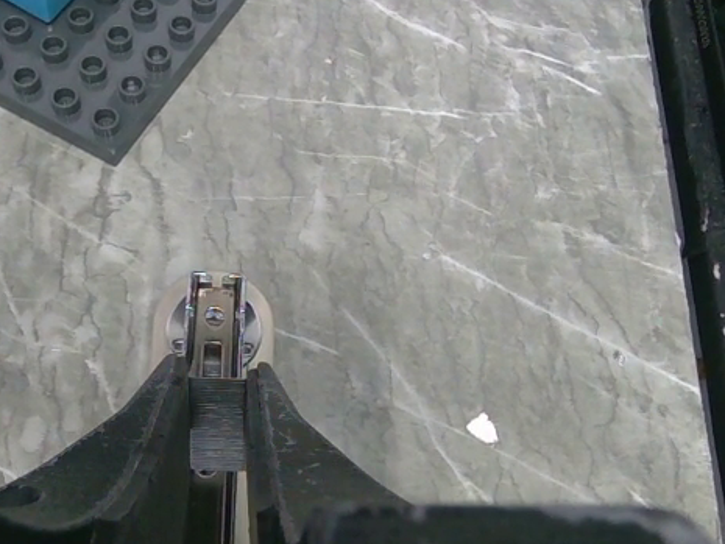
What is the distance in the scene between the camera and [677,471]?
0.727ft

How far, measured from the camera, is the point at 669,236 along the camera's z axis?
26.0 cm

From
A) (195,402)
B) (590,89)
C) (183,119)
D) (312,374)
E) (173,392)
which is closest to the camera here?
(173,392)

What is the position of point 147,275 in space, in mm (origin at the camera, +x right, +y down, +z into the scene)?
(-69, 1, 207)

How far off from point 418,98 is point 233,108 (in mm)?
70

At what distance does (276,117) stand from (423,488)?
0.446 feet

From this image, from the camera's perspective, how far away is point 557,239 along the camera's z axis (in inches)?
9.77

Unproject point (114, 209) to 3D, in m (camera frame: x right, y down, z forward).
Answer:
(-0.082, -0.021, 0.214)

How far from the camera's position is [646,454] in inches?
8.73

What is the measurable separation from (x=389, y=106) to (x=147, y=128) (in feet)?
0.293

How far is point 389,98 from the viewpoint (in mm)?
258

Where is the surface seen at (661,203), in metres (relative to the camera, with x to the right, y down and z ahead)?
(0.106, -0.024, 0.265)

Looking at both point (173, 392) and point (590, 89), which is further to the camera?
point (590, 89)

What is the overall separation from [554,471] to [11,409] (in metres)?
0.162

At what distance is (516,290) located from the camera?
236 millimetres

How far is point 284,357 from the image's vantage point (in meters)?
0.207

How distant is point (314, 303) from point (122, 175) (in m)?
0.078

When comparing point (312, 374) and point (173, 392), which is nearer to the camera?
point (173, 392)

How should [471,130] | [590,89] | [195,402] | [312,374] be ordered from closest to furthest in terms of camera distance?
1. [195,402]
2. [312,374]
3. [471,130]
4. [590,89]

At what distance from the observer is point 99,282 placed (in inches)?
7.96

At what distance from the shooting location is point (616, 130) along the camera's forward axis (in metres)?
0.276

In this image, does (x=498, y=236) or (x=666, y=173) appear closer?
(x=498, y=236)
